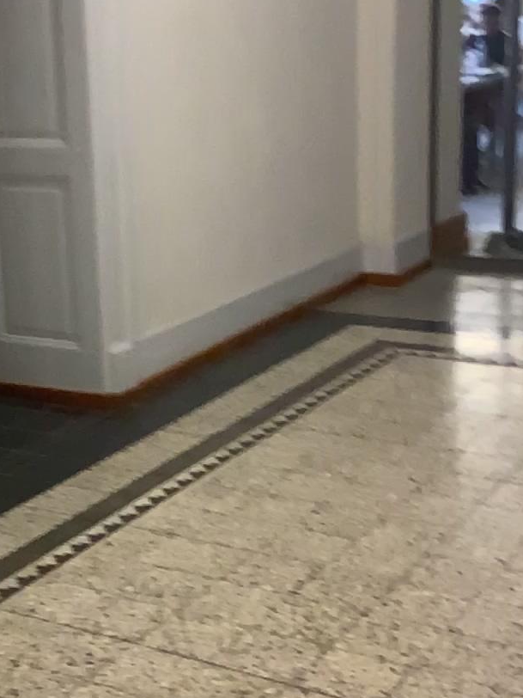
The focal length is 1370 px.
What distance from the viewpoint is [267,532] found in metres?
3.79

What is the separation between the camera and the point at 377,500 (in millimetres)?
4009

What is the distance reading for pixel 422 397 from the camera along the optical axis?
492cm

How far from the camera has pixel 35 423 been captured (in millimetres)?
4798

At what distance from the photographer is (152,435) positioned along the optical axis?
181 inches

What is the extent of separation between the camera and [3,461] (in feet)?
14.4
